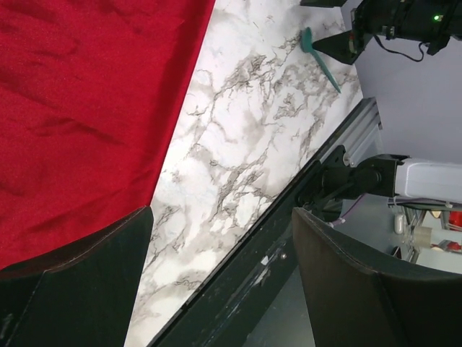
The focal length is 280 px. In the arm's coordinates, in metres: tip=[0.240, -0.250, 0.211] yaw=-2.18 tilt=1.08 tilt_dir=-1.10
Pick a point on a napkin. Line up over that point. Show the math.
Napkin: at (86, 108)
Spot straight below the gripper: (104, 197)
Offset right in the picture: about -0.019 m
Offset up in the picture: about 0.089 m
Picture right, in the arm's axes = (cos(yaw), sin(yaw)) = (cos(-2.18), sin(-2.18)) = (-0.572, -0.820)
Picture up, in the arm's axes = (-sin(yaw), cos(yaw)) = (0.820, -0.572)
Move = offset right * picture right + offset up * picture up = -0.019 * (-0.572, -0.820) + 0.089 * (0.820, -0.572) = (0.084, -0.035) m
Target = tip + move = (0.240, -0.250) + (0.084, -0.035) = (0.324, -0.285) m
Distance to move = sqrt(0.084^2 + (-0.035)^2) = 0.091 m
Already lined up (within 0.02 m)? 0.091 >= 0.02, so no
